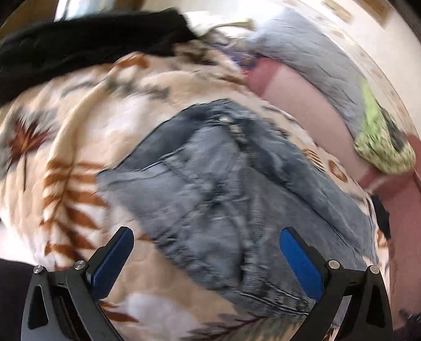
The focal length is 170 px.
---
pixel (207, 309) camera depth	4.7 inches
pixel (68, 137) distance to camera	6.6 inches
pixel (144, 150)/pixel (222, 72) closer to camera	pixel (144, 150)
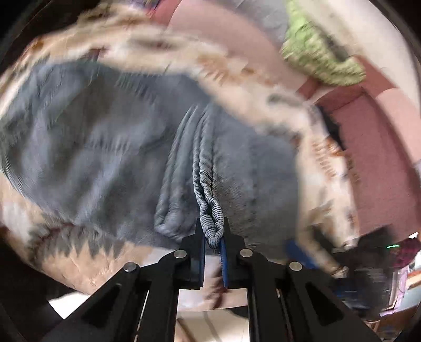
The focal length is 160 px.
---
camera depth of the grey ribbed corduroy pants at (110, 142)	4.9 inches
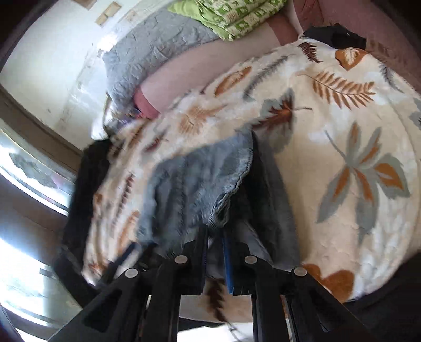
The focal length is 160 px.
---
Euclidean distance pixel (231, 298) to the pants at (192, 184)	6.3 inches
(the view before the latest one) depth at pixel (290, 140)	12.5 inches
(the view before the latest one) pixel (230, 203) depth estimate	6.1 inches
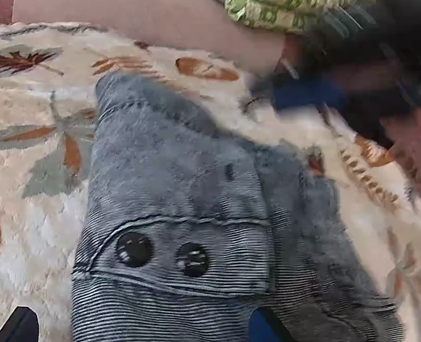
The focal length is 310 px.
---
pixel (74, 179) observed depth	7.9 inches
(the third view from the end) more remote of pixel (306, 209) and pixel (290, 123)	pixel (290, 123)
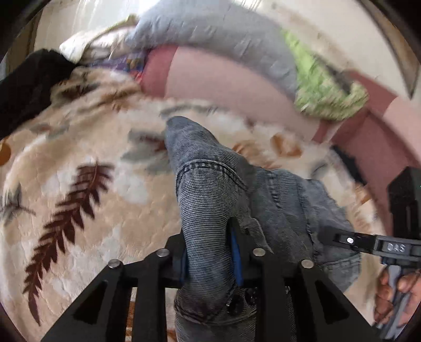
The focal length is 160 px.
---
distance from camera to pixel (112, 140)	8.8 inches
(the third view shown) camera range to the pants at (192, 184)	8.6 inches
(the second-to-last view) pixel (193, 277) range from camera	4.7 inches
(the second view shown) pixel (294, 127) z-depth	13.8 inches
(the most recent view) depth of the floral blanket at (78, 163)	6.7 inches
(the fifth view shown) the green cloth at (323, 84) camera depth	13.9 inches
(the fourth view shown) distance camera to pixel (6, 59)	12.3 inches
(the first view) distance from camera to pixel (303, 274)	2.6 inches
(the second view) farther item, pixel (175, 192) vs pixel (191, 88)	pixel (191, 88)
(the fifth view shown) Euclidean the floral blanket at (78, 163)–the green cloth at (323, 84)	25.5 inches
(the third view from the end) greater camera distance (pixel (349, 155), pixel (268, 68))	pixel (268, 68)
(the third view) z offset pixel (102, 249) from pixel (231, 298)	8.6 inches
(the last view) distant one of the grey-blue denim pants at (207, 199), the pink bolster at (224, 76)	the pink bolster
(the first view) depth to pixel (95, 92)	9.1 inches
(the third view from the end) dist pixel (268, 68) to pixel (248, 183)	14.8 inches
